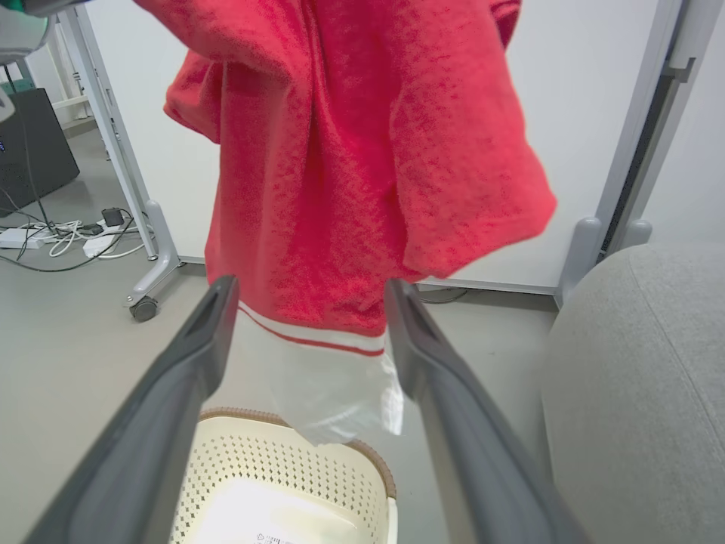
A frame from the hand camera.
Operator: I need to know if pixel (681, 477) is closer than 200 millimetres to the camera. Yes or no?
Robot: no
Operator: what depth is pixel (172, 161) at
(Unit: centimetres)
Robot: 79.2 centimetres
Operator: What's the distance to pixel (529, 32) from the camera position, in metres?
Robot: 0.565 metres
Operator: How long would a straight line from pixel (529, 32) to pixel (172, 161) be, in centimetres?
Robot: 72.4 centimetres
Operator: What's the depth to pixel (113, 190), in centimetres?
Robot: 165.8 centimetres
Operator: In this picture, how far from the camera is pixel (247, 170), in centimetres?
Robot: 13.3 centimetres
